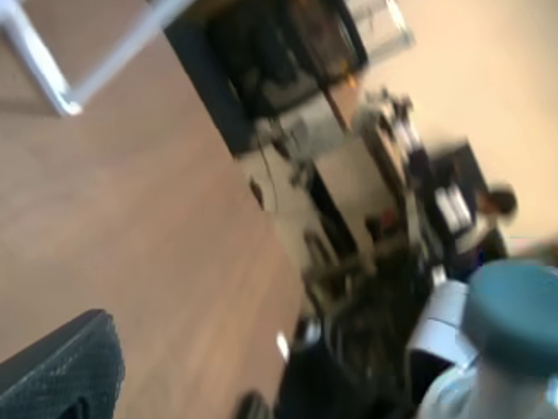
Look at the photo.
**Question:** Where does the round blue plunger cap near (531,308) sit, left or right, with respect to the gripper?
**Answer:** right

